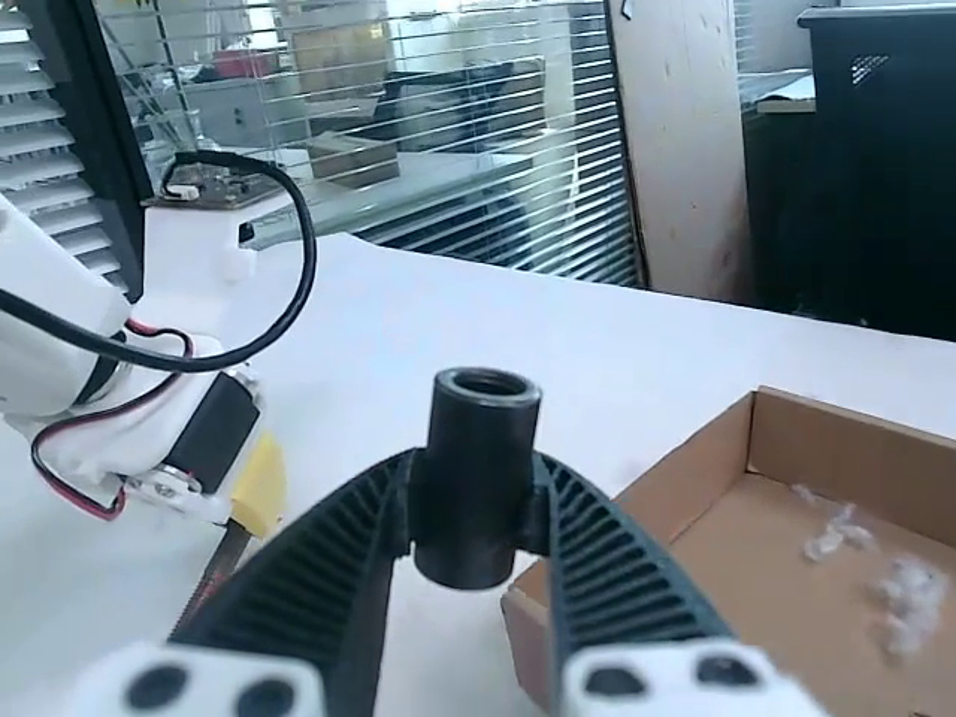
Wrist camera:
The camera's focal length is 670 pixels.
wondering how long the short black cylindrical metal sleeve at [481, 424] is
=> approx. 0.037 meters
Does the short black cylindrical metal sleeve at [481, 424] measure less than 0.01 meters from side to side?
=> nope
